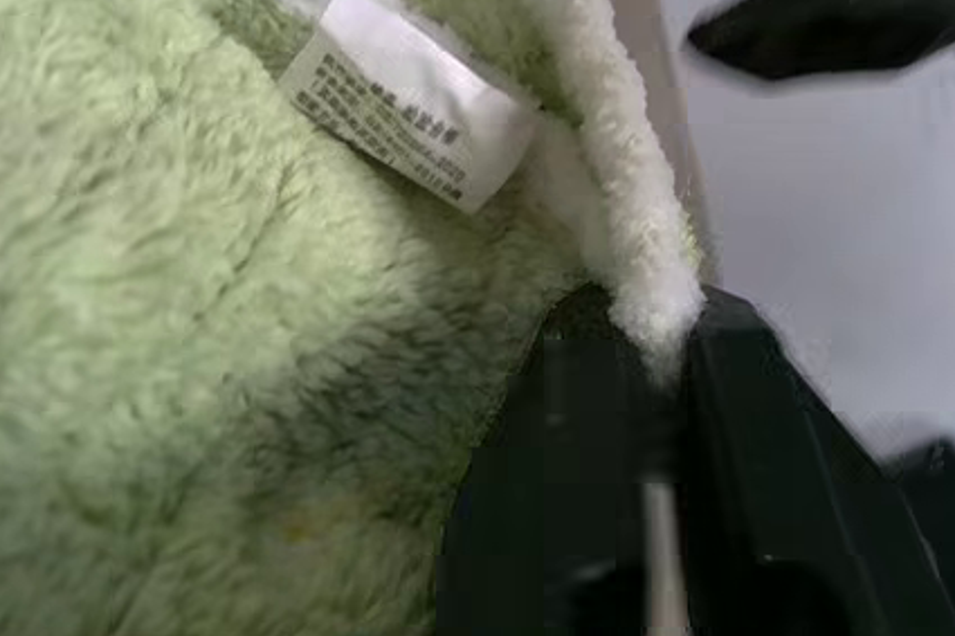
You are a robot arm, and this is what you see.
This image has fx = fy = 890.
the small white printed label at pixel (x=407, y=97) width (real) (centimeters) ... 1.4
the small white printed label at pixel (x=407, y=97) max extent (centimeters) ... 2.5
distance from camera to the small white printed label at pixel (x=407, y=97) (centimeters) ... 9.1
